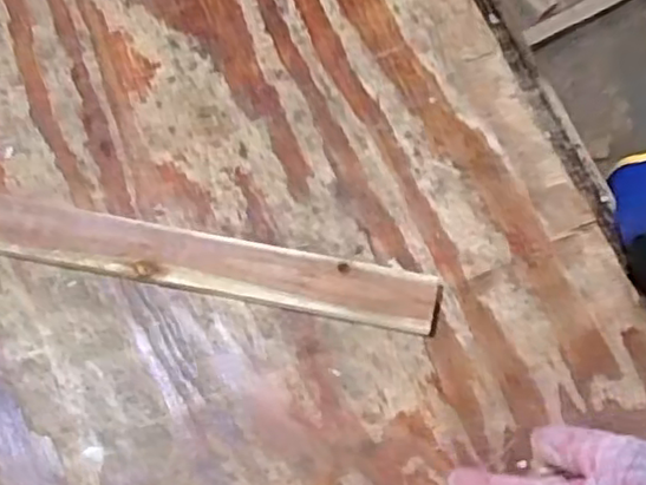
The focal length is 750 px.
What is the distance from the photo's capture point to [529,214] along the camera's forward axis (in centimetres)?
54.5

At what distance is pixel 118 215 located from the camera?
543 mm

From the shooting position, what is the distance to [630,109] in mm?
1289

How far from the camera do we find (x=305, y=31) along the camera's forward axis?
0.591 meters

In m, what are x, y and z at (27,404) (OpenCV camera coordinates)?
(-0.200, 0.110, 0.499)

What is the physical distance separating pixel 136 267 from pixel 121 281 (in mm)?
19

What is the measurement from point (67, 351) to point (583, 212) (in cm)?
37.9

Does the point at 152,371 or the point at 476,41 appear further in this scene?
the point at 476,41

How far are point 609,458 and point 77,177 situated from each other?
1.324ft

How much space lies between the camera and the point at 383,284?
51.6cm

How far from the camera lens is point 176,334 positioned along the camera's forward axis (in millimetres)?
519

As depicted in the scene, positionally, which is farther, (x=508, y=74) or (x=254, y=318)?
(x=508, y=74)

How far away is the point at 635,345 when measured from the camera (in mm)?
520

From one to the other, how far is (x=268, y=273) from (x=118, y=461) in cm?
16.2

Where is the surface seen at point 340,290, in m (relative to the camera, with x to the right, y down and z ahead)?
(0.012, 0.034, 0.517)

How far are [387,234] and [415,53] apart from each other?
14.5 cm

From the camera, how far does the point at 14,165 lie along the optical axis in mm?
552

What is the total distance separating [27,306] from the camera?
0.520 metres

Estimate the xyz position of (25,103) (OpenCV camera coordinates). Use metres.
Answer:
(-0.221, -0.102, 0.572)

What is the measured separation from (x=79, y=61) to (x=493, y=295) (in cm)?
35.1

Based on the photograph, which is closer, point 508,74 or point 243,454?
point 243,454
